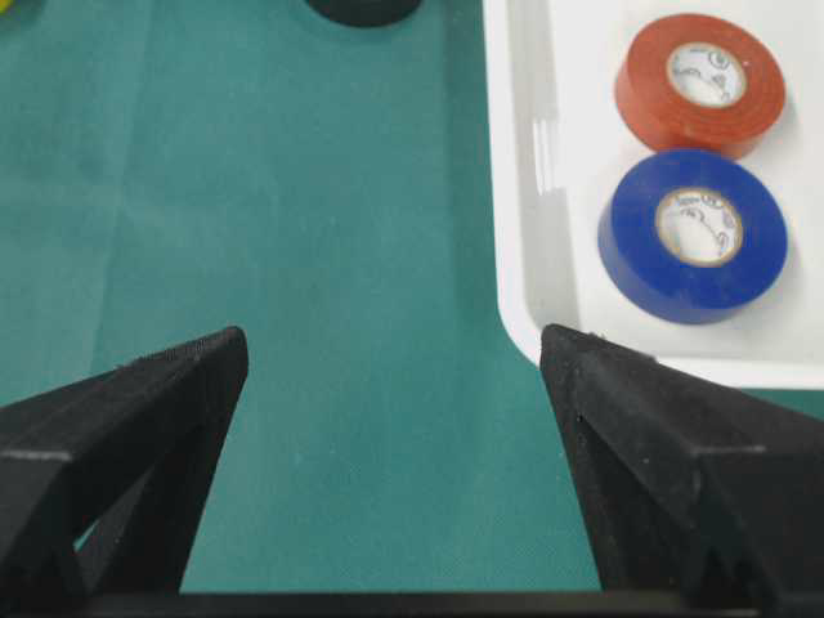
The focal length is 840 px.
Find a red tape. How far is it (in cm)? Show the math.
Pixel: (702, 80)
Edge pixels: (619, 76), (784, 93)
Size in pixels = √((784 − 619)² + (93 − 76)²) = 166 px
Actual size ≈ 7.4 cm
Distance from the camera = focal length × actual size ÷ size in pixels = 840 × 7.4 ÷ 166 = 37.4 cm
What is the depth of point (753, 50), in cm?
38.3
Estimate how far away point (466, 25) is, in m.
0.40
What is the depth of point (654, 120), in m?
0.36
